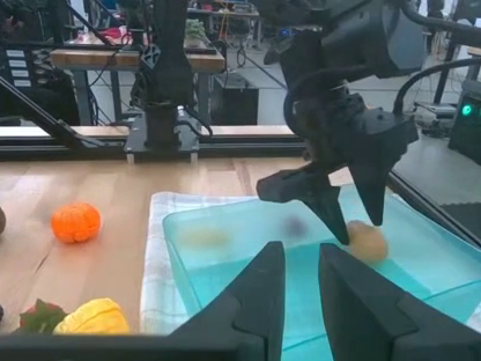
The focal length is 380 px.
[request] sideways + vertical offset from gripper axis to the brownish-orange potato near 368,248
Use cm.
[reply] Move 10.2 cm to the right and 12.9 cm down.
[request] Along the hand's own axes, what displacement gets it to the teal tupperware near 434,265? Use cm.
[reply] In the end effector's own frame, reaching the teal tupperware near 434,265 takes a move of 16.8 cm to the right, 14.0 cm down and 24.6 cm forward.
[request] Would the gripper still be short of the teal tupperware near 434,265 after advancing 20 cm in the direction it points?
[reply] yes
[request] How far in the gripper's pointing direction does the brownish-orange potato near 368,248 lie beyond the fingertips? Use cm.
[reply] Roughly 26.2 cm.
